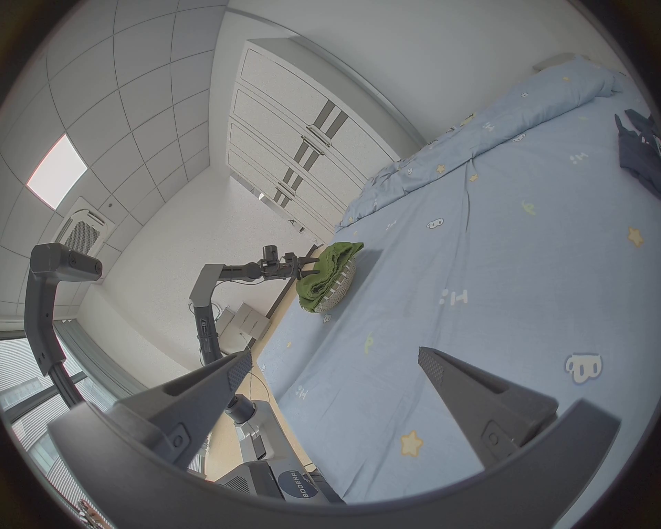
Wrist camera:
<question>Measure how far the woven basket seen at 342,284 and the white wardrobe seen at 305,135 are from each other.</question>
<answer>Around 134.5 cm, point to point.</answer>
